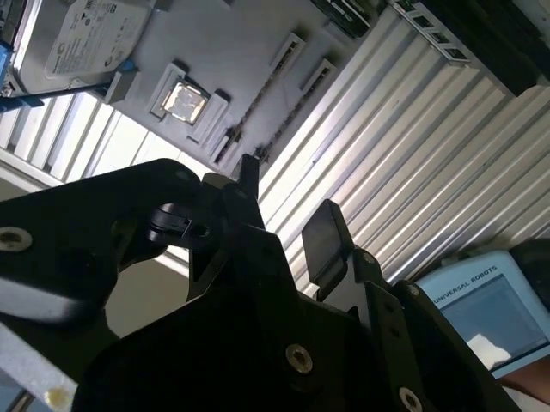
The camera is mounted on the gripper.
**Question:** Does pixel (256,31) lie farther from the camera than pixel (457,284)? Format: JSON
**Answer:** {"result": false}

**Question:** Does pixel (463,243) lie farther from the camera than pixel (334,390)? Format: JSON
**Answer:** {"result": true}

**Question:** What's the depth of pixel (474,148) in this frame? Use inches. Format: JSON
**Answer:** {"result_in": 14.3}

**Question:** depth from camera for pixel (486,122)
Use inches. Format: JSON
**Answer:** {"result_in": 13.8}

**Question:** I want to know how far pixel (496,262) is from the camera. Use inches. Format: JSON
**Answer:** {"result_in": 15.1}

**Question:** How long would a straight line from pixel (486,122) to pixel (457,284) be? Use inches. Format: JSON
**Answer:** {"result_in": 7.3}

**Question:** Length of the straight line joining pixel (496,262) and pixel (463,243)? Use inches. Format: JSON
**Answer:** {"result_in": 1.7}

